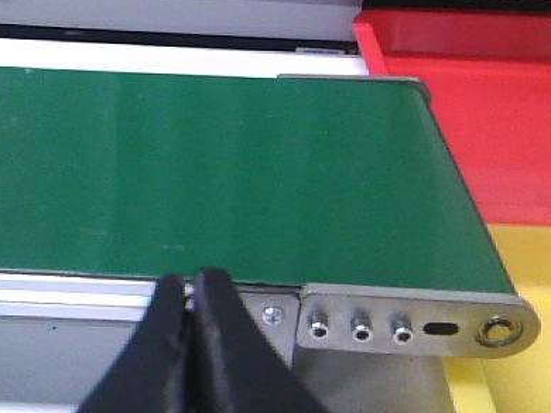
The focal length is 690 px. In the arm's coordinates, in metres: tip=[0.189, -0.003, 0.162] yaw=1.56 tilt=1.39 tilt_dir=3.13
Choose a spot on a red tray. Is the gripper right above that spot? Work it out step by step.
Red tray: at (533, 119)
Going straight down, the gripper lands: below the picture
Error right in the picture ≈ 0.223 m
Error up in the picture ≈ 0.320 m
Picture right, in the arm's axes = (cos(yaw), sin(yaw)) = (cos(1.56), sin(1.56)) = (0.011, 1.000)
Picture up, in the arm's axes = (-sin(yaw), cos(yaw)) = (-1.000, 0.011)
Move = error right * picture right + error up * picture up = 0.223 * (0.011, 1.000) + 0.320 * (-1.000, 0.011) = (-0.318, 0.227) m
New position = tip + move = (0.189, -0.003) + (-0.318, 0.227) = (-0.129, 0.224) m
Length of the move = sqrt((-0.318)^2 + 0.227^2) = 0.391 m
Lined up (within 0.02 m)? 0.391 >= 0.02, so no
